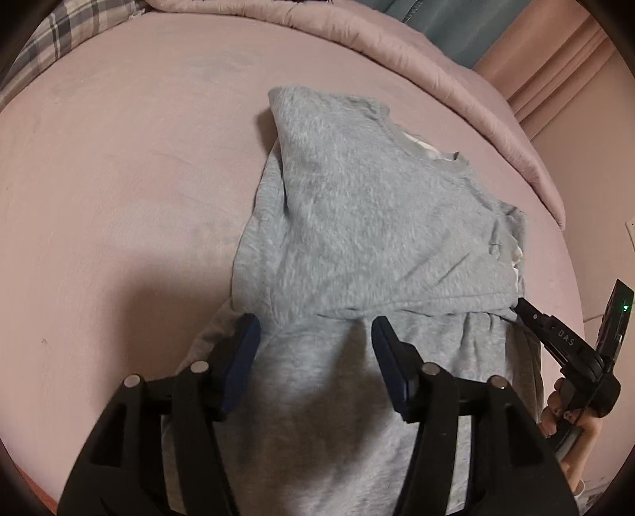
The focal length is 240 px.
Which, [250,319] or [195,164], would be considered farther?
[195,164]

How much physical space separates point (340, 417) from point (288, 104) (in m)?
0.213

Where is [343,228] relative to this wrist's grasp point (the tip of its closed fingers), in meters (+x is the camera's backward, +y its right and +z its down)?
(-0.012, 0.015, -0.053)

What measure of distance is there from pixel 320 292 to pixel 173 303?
78 millimetres

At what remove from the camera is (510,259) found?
0.774 ft

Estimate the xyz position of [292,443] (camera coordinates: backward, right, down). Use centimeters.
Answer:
(-9.1, -1.2, 8.7)

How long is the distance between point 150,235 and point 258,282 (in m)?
0.069

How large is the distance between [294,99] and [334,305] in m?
0.162

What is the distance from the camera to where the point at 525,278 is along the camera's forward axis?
0.270 meters

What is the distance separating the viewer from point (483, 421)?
52mm

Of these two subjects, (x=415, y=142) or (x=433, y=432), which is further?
(x=415, y=142)

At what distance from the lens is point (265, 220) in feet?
0.456

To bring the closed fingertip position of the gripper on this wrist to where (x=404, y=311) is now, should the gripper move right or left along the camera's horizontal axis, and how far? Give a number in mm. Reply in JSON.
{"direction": "right", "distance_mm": 55}

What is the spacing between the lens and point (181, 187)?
0.432 ft

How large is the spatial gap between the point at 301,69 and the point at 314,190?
0.239m

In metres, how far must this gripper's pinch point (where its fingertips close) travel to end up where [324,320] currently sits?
0.006

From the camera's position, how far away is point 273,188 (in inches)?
5.95

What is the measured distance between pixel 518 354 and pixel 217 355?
0.976ft

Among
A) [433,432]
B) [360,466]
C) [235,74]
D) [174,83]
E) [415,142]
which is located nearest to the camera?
[433,432]

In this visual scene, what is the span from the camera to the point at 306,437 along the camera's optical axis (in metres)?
0.095

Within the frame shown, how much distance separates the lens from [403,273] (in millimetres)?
148

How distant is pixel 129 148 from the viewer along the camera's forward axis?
0.410 feet

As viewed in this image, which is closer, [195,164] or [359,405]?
[359,405]

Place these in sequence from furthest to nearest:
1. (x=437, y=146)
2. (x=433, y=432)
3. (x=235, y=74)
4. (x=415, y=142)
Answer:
1. (x=437, y=146)
2. (x=415, y=142)
3. (x=235, y=74)
4. (x=433, y=432)

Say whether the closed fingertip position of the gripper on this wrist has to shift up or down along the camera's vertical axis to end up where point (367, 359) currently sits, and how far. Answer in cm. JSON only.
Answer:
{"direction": "down", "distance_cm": 2.0}

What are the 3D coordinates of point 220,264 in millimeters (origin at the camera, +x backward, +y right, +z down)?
(-124, -53, 2)

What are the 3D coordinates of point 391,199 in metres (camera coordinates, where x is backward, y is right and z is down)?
(-0.174, 0.055, -0.045)
